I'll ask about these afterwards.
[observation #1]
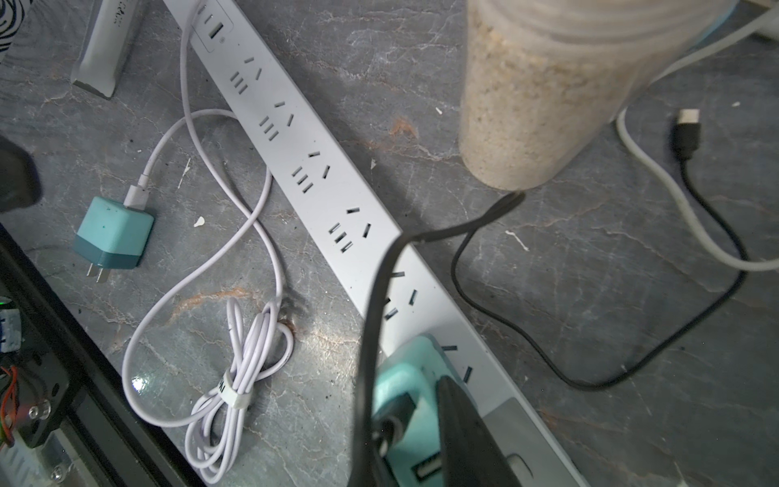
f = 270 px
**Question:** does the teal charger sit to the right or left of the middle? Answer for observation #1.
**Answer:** left

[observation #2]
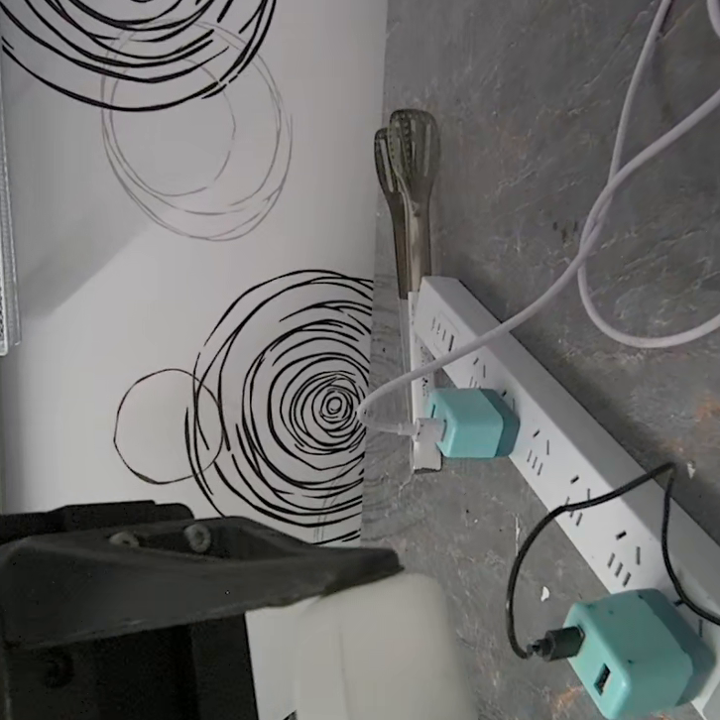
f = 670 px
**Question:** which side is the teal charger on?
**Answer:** right

